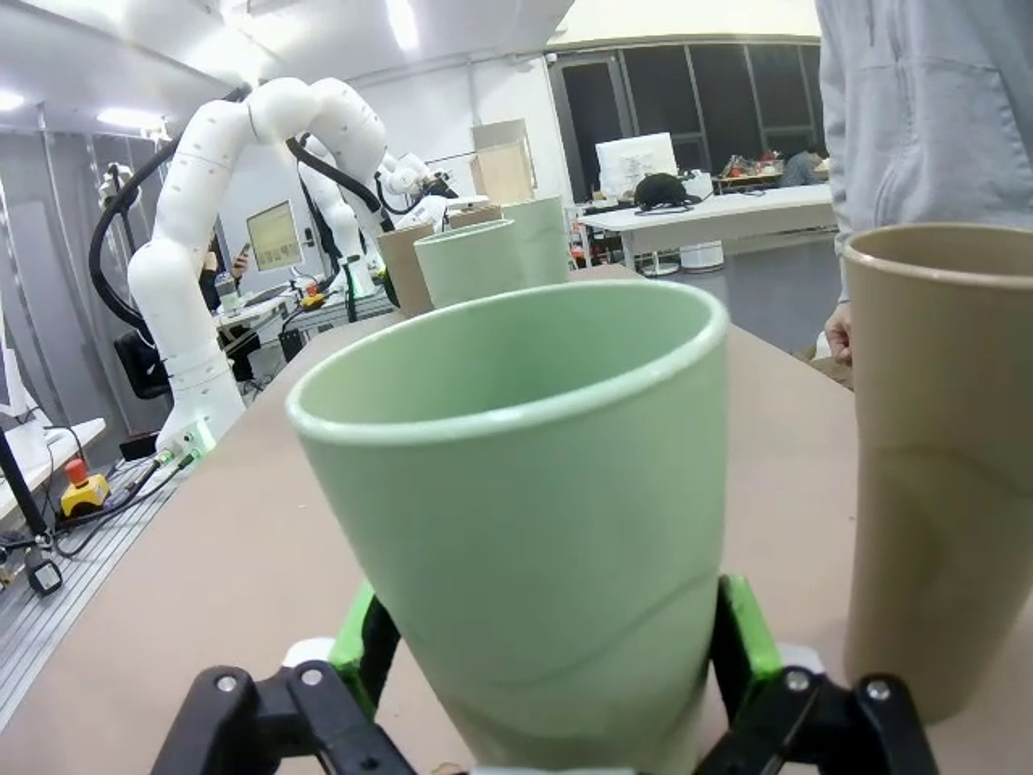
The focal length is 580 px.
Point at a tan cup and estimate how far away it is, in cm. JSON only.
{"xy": [941, 291], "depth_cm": 10.0}
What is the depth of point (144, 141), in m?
4.662
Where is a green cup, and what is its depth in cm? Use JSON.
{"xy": [472, 262], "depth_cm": 44.6}
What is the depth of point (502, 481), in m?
0.073
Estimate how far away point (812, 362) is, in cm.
214.5
